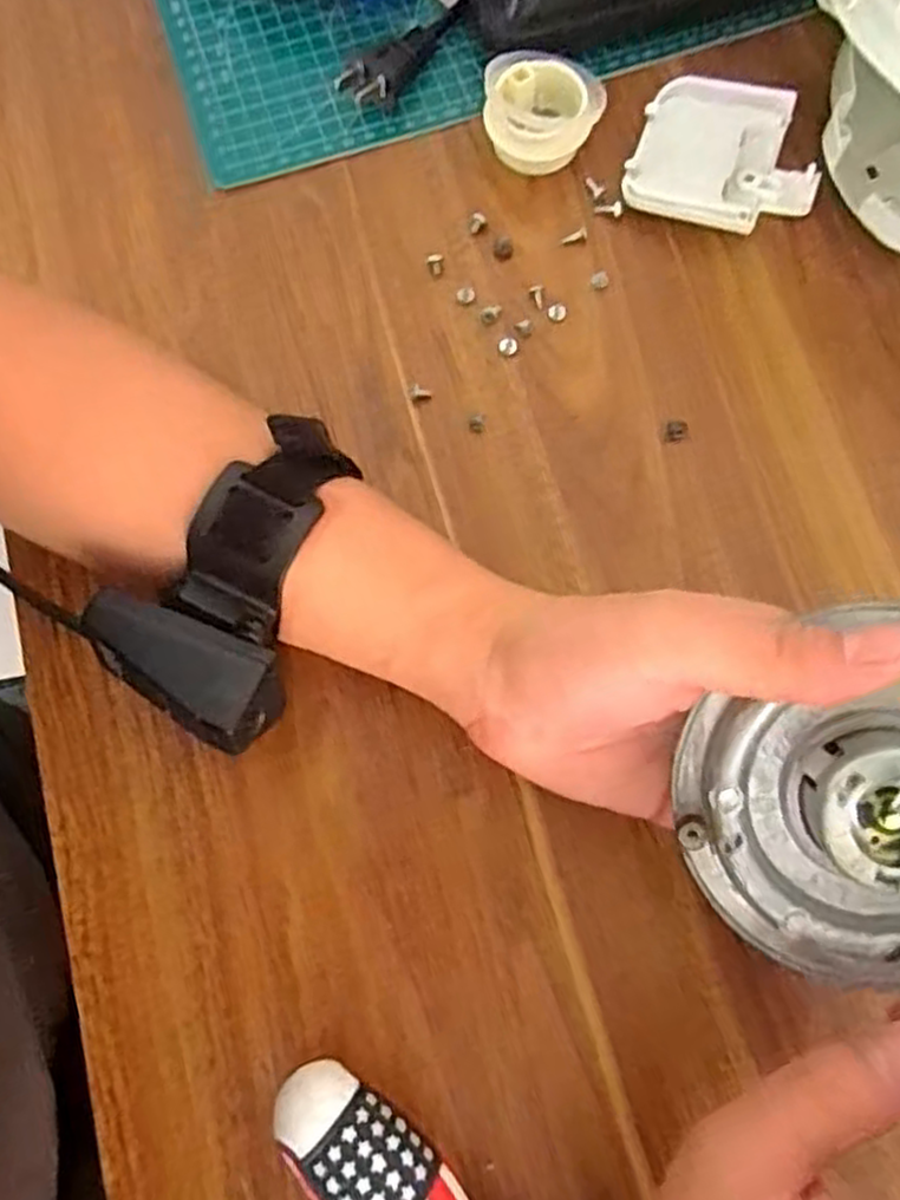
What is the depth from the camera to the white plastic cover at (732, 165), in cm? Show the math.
Edge pixels: (622, 175), (821, 175)
True span parallel to the image plane ~ 8.9 cm
Span in pixels = 821 - 622 = 199 px
Focal length ~ 850 px
Depth = focal length * true span / span in pixels = 850 * 8.9 / 199 = 38.0 cm
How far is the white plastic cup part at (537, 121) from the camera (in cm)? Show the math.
Edge pixels: (482, 110), (605, 110)
True span parallel to the image plane ~ 5.6 cm
Span in pixels = 605 - 482 = 123 px
Depth = focal length * true span / span in pixels = 850 * 5.6 / 123 = 38.7 cm
